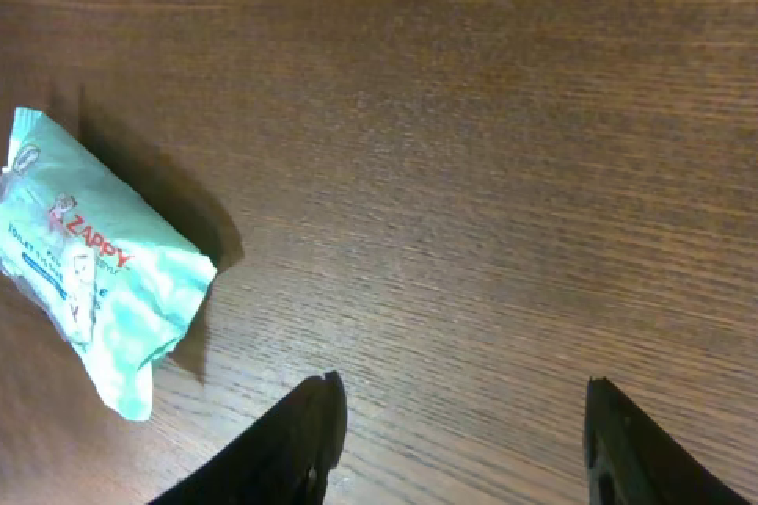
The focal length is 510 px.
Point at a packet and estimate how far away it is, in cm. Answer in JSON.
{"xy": [87, 248], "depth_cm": 19.0}
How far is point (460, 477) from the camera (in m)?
0.157
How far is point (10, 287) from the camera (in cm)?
29.6
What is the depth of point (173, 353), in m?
0.224
